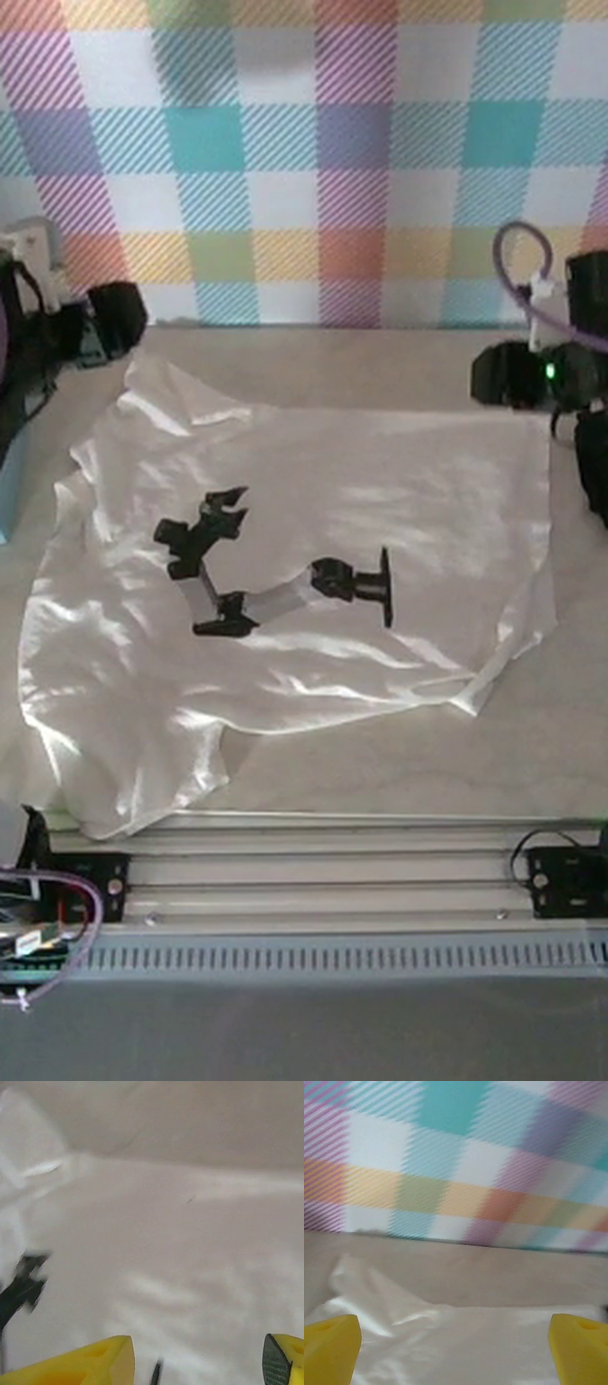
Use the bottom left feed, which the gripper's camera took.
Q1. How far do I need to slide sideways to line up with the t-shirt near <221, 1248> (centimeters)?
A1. Right: 2.6 cm.

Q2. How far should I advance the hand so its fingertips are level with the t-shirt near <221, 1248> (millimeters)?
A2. 217 mm.

